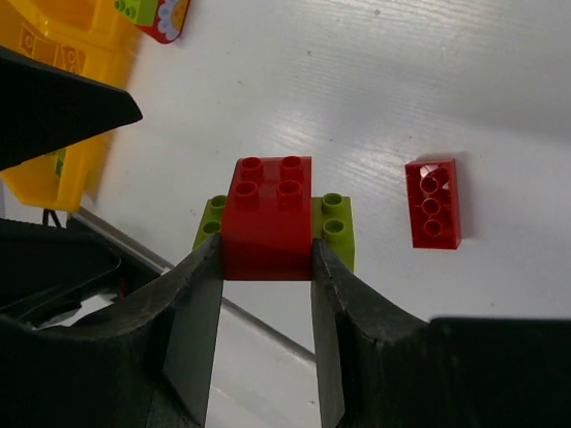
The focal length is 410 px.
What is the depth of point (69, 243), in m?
0.110
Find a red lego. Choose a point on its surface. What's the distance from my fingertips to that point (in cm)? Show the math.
Where the fingertips would meet: pixel (267, 246), depth ~ 14.9 cm
Red lego: pixel (266, 225), depth ~ 14.1 cm
Forward = object depth - fingertip depth = 14.1 - 14.9 = -0.8 cm
Right of the fingertips ~ 0.0 cm
Down from the fingertips ~ -0.8 cm
Straight-line distance = sqrt(forward**2 + right**2 + down**2) = sqrt((-0.8)**2 + 0.0**2 + (-0.8)**2) = 1.1 cm
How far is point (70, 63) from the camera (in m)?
0.487
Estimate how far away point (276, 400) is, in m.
0.456
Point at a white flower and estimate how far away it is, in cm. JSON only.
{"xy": [172, 13], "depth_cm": 38.6}
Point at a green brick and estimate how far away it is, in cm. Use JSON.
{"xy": [137, 1], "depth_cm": 35.5}
